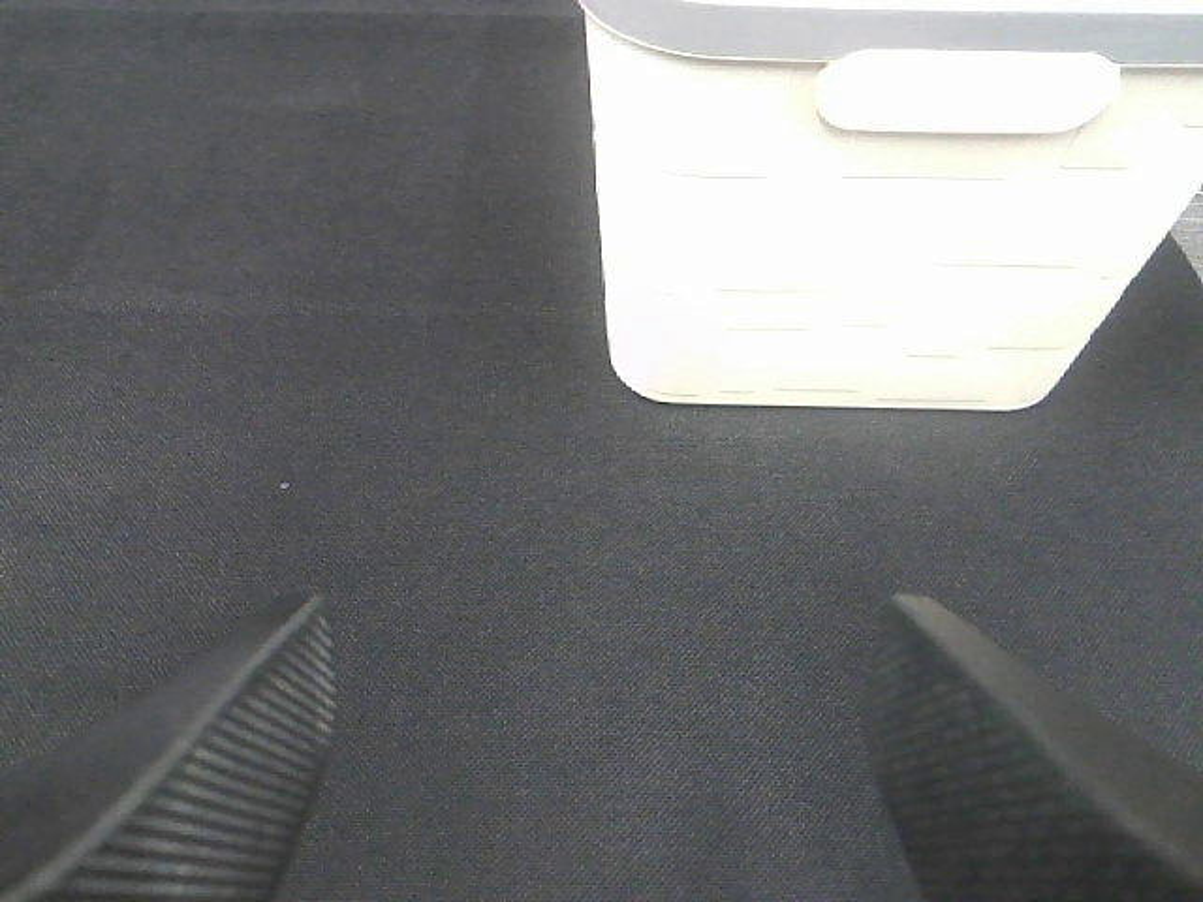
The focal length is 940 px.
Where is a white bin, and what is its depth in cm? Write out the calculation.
Pixel: (865, 226)
Edges: (598, 205), (1187, 205)
Size in pixels = 1187 - 598 = 589 px
Actual size ≈ 21.0 cm
Distance = focal length × actual size / size in pixels = 940 × 21.0 / 589 = 33.5 cm
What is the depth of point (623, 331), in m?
0.420
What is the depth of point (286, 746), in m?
0.100
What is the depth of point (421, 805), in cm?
33.9
